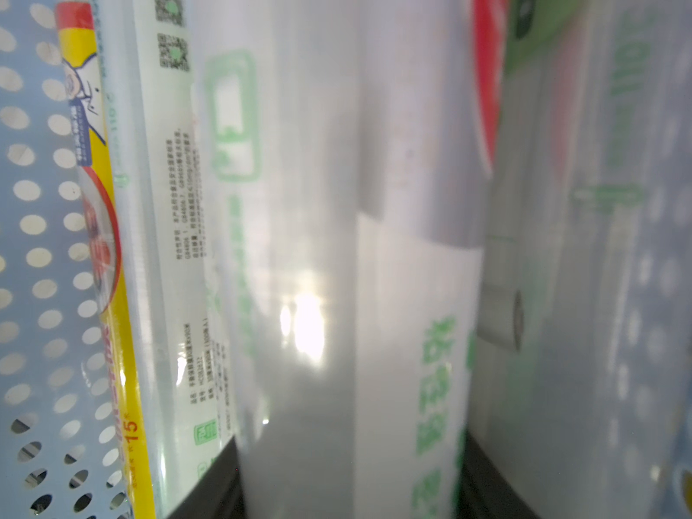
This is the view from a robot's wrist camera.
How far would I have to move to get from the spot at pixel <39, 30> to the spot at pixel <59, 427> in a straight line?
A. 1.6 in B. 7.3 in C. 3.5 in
B
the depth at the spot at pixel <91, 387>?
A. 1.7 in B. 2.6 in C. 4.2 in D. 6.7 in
D
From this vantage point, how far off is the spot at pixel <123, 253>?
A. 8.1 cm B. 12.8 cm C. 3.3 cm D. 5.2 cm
B
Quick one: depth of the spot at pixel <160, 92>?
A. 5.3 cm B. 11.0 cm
B
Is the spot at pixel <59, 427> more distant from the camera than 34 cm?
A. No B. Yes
A
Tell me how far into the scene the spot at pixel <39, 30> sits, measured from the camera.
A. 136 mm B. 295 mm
A
